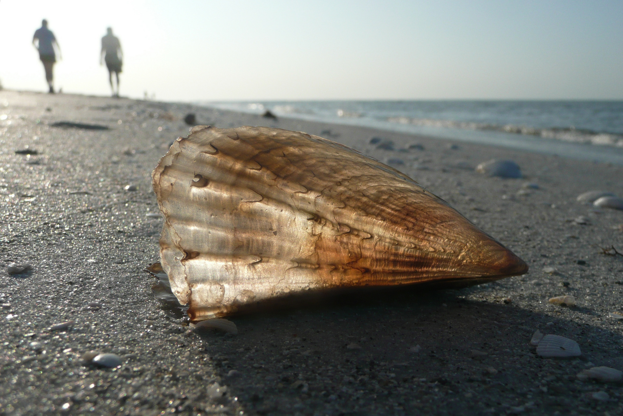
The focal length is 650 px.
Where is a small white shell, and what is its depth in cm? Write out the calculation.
Location: (557, 347)
Edges: (537, 345), (581, 351)
Size in the image = sqrt((581 - 537)^2 + (351 - 345)^2) = 44 px
Actual size: about 2.0 cm
Distance = focal length * actual size / size in the image = 650 * 2.0 / 44 = 29.5 cm
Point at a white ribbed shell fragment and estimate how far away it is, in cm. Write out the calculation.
Location: (217, 326)
Edges: (190, 324), (237, 328)
Size in the image = sqrt((237 - 190)^2 + (328 - 324)^2) = 47 px
Actual size: about 2.1 cm
Distance = focal length * actual size / size in the image = 650 * 2.1 / 47 = 29.0 cm
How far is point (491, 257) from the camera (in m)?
0.30
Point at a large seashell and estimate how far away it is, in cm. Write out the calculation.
Location: (304, 222)
Edges: (158, 204), (526, 266)
Size in the image = sqrt((526 - 158)^2 + (266 - 204)^2) = 373 px
Actual size: about 17.5 cm
Distance = focal length * actual size / size in the image = 650 * 17.5 / 373 = 30.5 cm
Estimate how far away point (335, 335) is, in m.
0.29
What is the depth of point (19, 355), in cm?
25.6
